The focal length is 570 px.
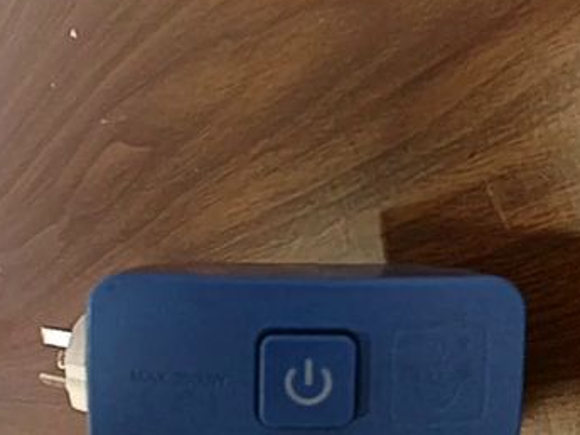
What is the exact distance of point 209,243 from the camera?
18.5 centimetres

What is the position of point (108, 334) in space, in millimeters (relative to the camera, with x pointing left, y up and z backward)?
(23, -16, -71)

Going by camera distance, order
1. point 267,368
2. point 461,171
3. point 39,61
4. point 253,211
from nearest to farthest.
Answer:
1. point 267,368
2. point 461,171
3. point 253,211
4. point 39,61

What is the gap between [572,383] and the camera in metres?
0.107

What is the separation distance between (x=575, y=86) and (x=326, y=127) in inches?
2.59

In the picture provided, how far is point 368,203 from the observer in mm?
141

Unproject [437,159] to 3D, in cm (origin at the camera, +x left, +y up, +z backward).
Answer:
(-3.3, 1.3, -12.6)

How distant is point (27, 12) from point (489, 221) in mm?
284

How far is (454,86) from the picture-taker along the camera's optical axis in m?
0.121

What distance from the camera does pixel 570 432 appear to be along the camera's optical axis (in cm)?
10.7

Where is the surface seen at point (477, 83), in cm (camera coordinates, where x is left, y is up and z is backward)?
(-4.1, 2.8, -11.7)

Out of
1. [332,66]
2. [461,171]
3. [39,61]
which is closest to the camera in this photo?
[461,171]

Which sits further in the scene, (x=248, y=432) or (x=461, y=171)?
(x=461, y=171)

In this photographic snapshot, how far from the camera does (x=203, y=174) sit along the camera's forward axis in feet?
0.606

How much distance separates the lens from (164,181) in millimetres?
200

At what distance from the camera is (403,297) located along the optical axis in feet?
0.232

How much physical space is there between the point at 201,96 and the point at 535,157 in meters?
0.111

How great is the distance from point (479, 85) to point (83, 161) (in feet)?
0.606

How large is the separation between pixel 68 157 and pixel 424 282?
0.225 metres

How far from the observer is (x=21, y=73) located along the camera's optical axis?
0.981 feet

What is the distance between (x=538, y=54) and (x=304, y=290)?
0.243 feet

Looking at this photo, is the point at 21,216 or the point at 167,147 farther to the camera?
the point at 21,216

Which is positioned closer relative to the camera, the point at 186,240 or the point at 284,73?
the point at 284,73
